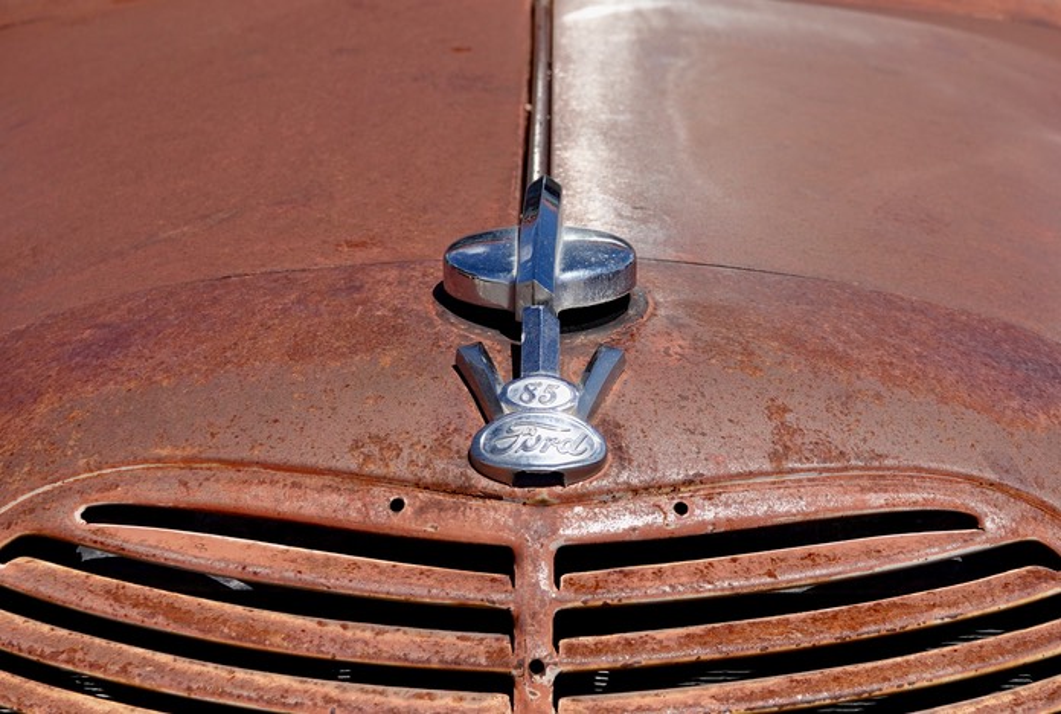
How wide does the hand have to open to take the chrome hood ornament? 9.3 cm
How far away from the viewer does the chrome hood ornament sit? 108.8 cm
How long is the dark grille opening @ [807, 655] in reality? 28.4 cm
